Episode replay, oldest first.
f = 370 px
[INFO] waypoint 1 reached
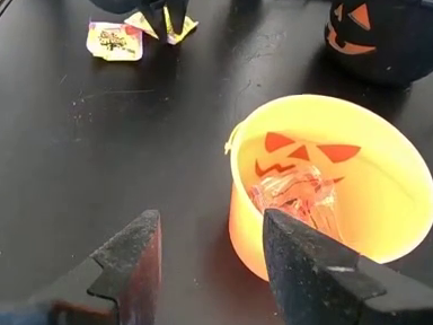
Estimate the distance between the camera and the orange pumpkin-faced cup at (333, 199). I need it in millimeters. 346mm
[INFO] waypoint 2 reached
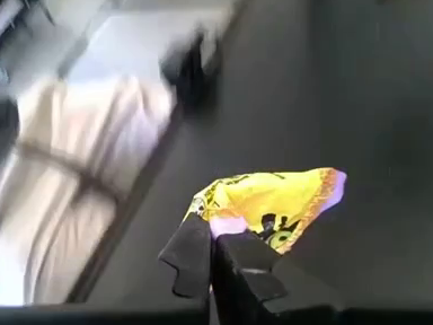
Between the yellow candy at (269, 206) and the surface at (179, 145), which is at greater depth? the surface at (179, 145)
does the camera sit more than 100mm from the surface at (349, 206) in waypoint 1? yes
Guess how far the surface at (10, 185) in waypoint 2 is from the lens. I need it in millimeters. 559mm
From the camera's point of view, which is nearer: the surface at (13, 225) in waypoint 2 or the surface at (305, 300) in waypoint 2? the surface at (305, 300) in waypoint 2
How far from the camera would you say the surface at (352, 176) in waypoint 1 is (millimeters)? 346mm
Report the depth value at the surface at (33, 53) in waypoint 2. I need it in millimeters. 2452mm
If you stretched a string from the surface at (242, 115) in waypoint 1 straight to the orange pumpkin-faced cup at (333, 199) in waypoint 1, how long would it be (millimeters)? 155mm
